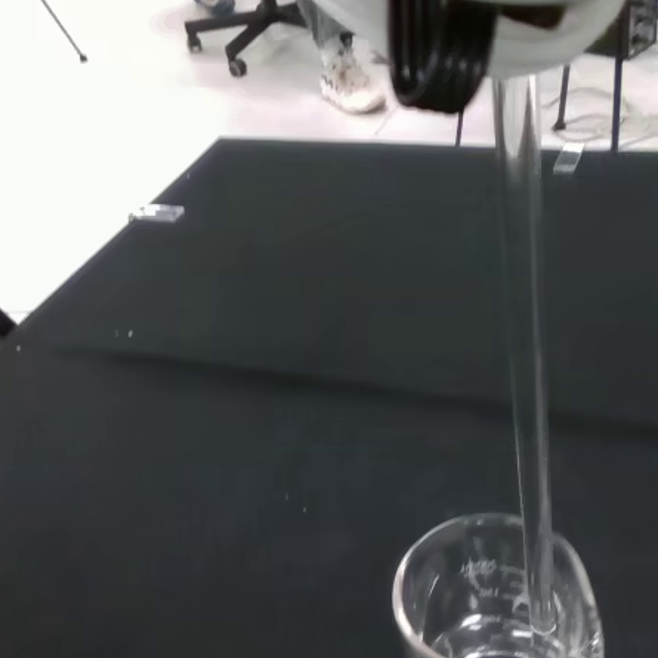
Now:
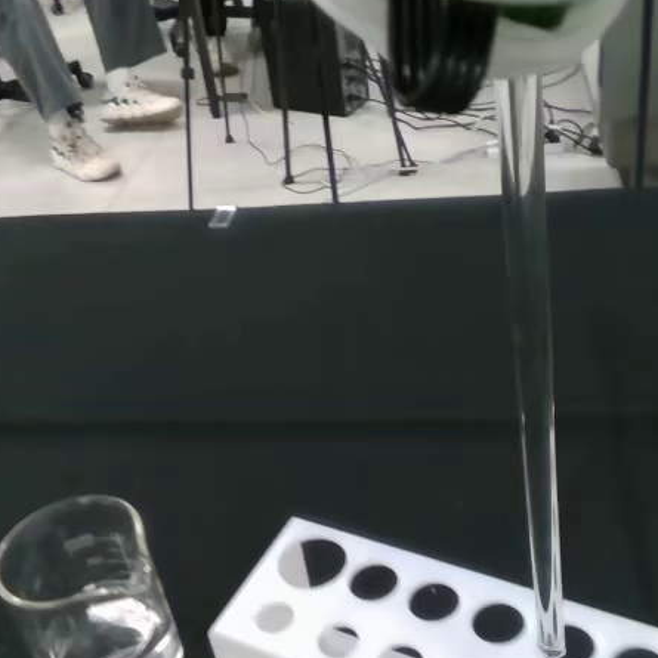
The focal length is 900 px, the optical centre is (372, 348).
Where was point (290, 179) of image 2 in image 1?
[562, 125]
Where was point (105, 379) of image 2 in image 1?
[448, 340]
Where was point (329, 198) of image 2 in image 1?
[603, 149]
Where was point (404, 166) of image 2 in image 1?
out of view
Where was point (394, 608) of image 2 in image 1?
out of view
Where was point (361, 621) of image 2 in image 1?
out of view
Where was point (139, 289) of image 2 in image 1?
[479, 237]
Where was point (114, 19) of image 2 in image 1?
out of view
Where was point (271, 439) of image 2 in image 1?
out of view
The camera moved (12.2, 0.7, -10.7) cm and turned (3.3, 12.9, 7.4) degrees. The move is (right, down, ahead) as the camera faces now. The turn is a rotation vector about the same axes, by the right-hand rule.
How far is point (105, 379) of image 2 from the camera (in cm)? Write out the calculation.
Match in image 1: (448, 340)
Lens distortion: small
Corrected for the turn = (448, 340) rotated by (-3.3, -12.9, -7.4) degrees = (247, 395)
Shift in x = 247 − 105 = 142 px
Pixels from centre = 247 − 372 = -125 px
Depth = (focal length × move right − pixels from centre × move ahead) ÷ shift = (900 × 12.2 − (-125) × (-10.7)) ÷ 142 = (10980 − 1337.5) ÷ 142 = 9642.5 ÷ 142 = 67.9 cm
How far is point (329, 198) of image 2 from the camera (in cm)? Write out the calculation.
Match in image 1: (603, 149)
Lens distortion: small
Corrected for the turn = (603, 149) rotated by (-3.3, -12.9, -7.4) degrees = (372, 193)
Shift in x = 372 − 329 = 43 px
Pixels from centre = 372 − 372 = 0 px
Depth = (focal length × move right − pixels from centre × move ahead) ÷ shift = (900 × 12.2 − 0 × (-10.7)) ÷ 43 = (10980 − 0) ÷ 43 = 10980 ÷ 43 = 255.3 cm
